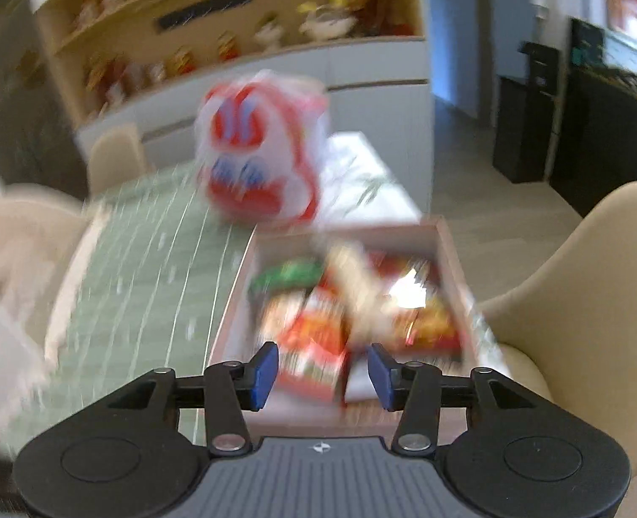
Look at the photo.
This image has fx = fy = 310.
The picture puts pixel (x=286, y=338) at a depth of 9.8 in.
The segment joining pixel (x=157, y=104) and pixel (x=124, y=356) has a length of 49.9 in.
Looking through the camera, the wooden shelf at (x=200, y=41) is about 46.9 in away.
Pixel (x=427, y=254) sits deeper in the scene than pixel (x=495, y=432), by 10.4 in.
